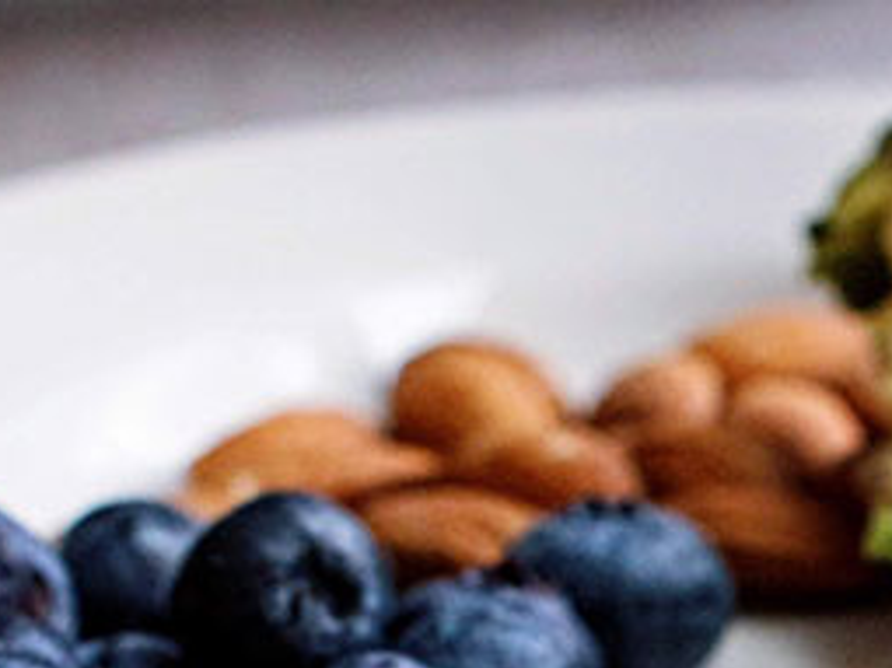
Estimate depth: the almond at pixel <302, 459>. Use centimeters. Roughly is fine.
24

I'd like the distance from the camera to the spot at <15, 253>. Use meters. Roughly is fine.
0.26

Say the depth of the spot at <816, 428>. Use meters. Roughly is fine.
0.25

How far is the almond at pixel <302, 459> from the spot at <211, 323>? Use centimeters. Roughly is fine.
2

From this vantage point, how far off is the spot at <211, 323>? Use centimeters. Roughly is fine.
26

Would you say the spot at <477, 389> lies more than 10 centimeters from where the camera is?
yes

